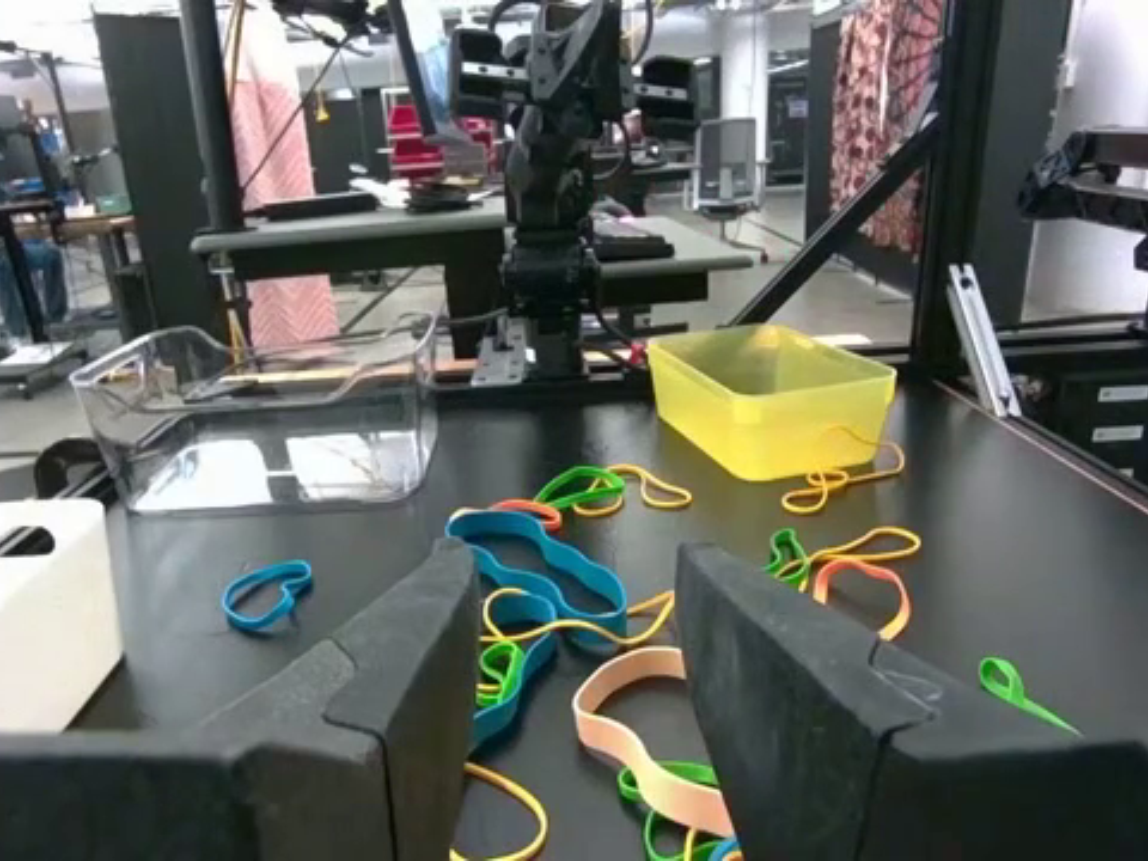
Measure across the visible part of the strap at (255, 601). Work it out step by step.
Real size: about 5.1 cm
Edge pixels: (226, 616), (309, 574)
Size in pixels = sqrt((309 - 226)^2 + (616 - 574)^2) = 93 px
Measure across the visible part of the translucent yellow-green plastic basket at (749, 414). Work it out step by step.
Real size: about 18.4 cm
Edge pixels: (656, 402), (888, 402)
Size in pixels = 888 - 656 = 232 px
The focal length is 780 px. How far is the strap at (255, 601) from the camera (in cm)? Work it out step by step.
Distance from the camera = focal length * real size / size in pixels = 780 * 5.1 / 93 = 42.8 cm
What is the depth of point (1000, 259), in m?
3.263
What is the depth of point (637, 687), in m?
0.354
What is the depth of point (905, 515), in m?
0.485
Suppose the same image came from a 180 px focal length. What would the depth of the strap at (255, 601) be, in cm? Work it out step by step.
Distance from the camera = focal length * real size / size in pixels = 180 * 5.1 / 93 = 9.9 cm
